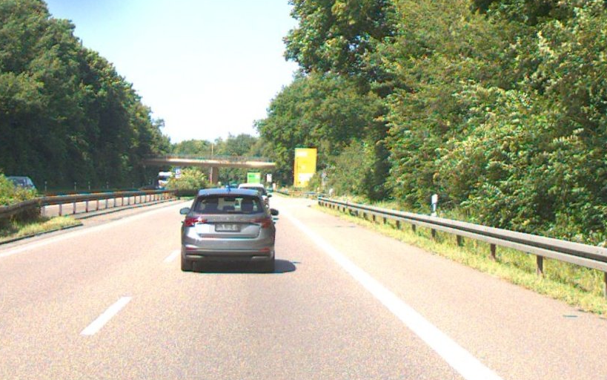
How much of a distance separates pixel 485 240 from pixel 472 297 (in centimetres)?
1126

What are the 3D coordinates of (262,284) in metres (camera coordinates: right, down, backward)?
(-0.64, 1.41, -18.62)

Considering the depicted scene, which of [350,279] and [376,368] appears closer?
[376,368]

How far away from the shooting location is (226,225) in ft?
66.0

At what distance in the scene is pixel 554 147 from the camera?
80.8 ft

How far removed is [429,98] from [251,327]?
23936mm

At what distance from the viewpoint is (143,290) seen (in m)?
17.4

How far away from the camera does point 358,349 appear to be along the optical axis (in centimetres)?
1133

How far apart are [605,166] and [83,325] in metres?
10.8

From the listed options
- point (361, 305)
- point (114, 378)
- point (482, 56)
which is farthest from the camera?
point (482, 56)

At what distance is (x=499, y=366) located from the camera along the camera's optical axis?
10.4m

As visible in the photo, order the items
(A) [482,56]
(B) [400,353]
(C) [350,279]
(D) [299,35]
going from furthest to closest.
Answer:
(D) [299,35], (A) [482,56], (C) [350,279], (B) [400,353]

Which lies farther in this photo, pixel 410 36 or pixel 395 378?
pixel 410 36

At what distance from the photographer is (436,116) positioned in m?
38.5

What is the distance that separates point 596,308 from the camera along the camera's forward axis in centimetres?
1524

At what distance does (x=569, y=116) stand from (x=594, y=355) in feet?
42.1

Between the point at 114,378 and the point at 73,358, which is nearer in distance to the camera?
the point at 114,378

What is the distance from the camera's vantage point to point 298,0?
55422 millimetres

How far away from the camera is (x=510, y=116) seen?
92.7 ft

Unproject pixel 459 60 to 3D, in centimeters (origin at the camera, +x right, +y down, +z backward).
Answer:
(408, -324, -3141)

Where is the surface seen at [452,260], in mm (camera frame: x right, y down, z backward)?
(3055, 1381, -24664)

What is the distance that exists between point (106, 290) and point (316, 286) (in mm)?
3196

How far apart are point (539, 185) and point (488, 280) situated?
22.8 ft
